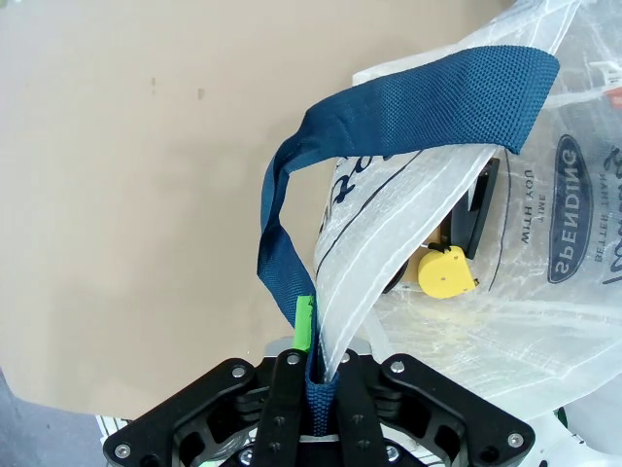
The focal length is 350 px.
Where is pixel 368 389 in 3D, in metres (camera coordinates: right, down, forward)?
(0.018, 0.048, 0.103)

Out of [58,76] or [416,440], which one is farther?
[58,76]

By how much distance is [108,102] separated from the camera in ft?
1.099

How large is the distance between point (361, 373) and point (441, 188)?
6.6 cm

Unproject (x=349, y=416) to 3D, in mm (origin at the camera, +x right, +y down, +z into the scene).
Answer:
(10, 48, 87)

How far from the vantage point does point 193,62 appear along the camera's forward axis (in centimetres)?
33.9

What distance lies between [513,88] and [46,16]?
52.8 centimetres

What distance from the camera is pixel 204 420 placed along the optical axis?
0.092 meters

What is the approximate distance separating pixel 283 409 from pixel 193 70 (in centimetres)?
36.2

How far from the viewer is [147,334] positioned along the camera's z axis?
0.382 m

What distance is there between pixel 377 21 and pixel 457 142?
1.076 ft

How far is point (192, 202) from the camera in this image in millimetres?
364

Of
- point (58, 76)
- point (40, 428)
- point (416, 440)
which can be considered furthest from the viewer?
point (40, 428)

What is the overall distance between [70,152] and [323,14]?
0.333m

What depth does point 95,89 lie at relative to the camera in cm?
33.0

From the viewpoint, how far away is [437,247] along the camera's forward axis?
36.0cm

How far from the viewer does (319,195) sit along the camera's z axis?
376 mm

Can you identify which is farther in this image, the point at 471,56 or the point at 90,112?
the point at 90,112

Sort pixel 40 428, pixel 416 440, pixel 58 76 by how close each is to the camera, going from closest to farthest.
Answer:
pixel 416 440 → pixel 58 76 → pixel 40 428

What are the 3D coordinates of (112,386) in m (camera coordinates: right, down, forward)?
(-0.264, 0.198, 0.389)

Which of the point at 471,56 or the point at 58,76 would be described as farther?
the point at 58,76

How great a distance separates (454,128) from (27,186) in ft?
1.521

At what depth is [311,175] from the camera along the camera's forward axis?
1.222 ft
